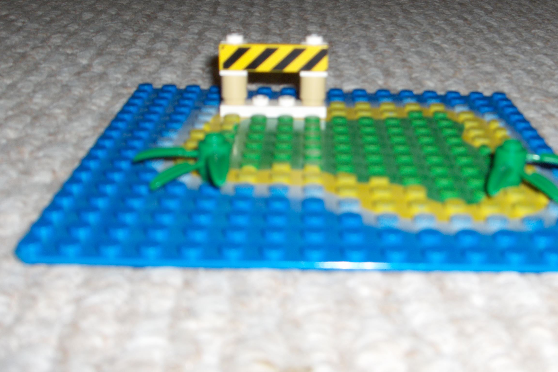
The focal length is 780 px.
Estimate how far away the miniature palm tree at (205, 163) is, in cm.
18.2
